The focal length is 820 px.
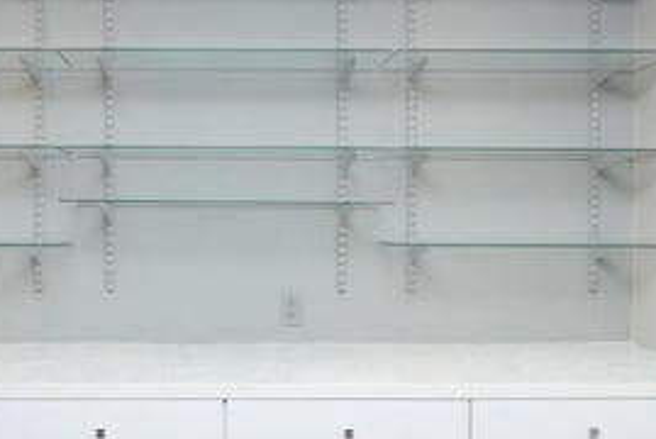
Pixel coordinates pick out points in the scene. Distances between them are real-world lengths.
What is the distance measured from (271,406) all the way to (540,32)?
157 cm

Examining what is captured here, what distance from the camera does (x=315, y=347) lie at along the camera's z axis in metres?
2.67

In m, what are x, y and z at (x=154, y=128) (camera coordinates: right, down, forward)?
(-0.57, -0.30, 2.65)

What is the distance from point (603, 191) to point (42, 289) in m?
1.89

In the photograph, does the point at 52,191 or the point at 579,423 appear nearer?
the point at 579,423

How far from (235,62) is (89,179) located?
615 mm

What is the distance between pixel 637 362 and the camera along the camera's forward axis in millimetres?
2492

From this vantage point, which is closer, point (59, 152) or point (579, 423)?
point (579, 423)

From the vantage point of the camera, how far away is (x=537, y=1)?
281 cm

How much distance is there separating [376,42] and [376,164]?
0.40 m

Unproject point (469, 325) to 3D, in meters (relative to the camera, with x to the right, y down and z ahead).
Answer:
(0.46, 0.36, 2.78)

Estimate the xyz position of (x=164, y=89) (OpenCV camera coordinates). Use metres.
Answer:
(-0.54, -0.43, 2.66)

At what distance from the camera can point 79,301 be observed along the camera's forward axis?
104 inches

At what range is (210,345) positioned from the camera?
266 cm

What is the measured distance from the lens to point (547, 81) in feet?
9.20

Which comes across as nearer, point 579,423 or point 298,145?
point 579,423

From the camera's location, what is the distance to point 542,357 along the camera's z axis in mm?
2553

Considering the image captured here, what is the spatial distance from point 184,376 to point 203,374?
58 millimetres

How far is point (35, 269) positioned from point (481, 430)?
1492 mm

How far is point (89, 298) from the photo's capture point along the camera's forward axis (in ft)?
8.63

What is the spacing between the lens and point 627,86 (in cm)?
284
